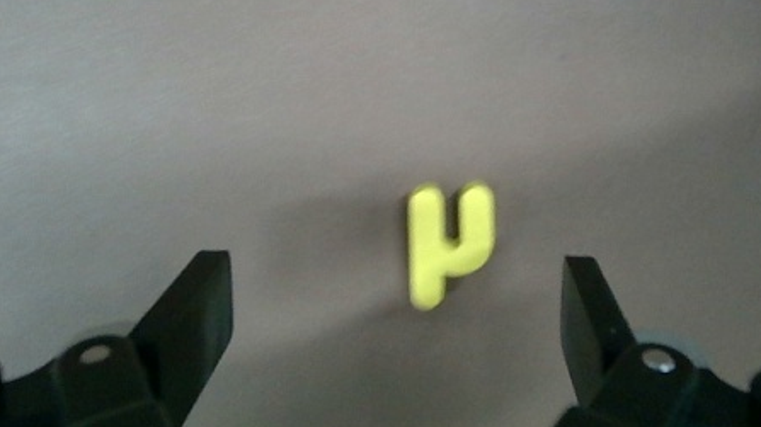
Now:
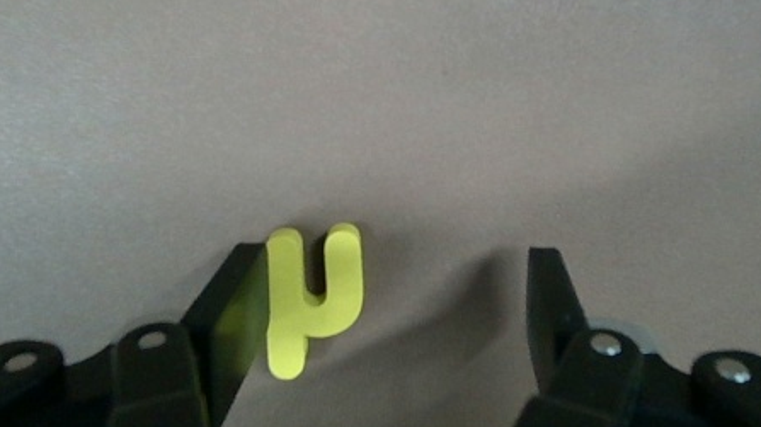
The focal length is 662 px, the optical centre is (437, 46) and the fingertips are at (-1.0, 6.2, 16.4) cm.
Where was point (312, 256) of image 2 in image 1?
[449, 208]
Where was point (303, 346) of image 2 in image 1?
[442, 283]
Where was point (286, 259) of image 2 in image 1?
[427, 210]
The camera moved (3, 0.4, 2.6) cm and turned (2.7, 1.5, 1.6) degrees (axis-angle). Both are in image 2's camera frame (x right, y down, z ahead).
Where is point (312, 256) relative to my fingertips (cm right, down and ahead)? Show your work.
Match in image 1: (449, 208)
Lens distortion: small
Without the rotation = (449, 208) rotated by (-2.7, -1.5, -1.6) degrees = (437, 241)
Disparity in x = 437 - 312 = 125 px
Pixels from centre = 437 - 437 = 0 px
Depth = (focal length × move right - pixels from centre × move ahead) / disparity = (662 × 3 - 0 × 2.6) / 125 = (1986 - 0) / 125 = 1986 / 125 = 15.9 cm
Right of the camera = (x - centre x) × depth / focal length = (312 - 437) × 15.9 / 662 = -3.0 cm
Down from the camera = (y - centre y) × depth / focal length = (256 - 46) × 15.9 / 662 = 5.0 cm
Offset = (right, down, depth) - fingertips = (-3.0, 5.0, 15.9) - (-1.0, 6.2, 16.4) = (-2.0, -1.2, -0.5) cm
Between the fingers? maybe
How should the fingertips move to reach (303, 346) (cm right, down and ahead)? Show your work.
Match in image 1: (442, 283)
Lens distortion: small
Without the rotation = (442, 283) rotated by (-2.7, -1.5, -1.6) degrees = (432, 319)
Disparity in x = 432 - 303 = 129 px
Pixels from centre = 432 - 437 = -5 px
Depth = (focal length × move right - pixels from centre × move ahead) / disparity = (662 × 3 - (-5) × 2.6) / 129 = (1986 - (-13)) / 129 = 1999 / 129 = 15.5 cm
Right of the camera = (x - centre x) × depth / focal length = (303 - 437) × 15.5 / 662 = -3.1 cm
Down from the camera = (y - centre y) × depth / focal length = (346 - 46) × 15.5 / 662 = 7.0 cm
Offset = (right, down, depth) - fingertips = (-3.1, 7.0, 15.5) - (-1.0, 6.2, 16.4) = (-2.1, 0.8, -0.9) cm
Between the fingers? maybe
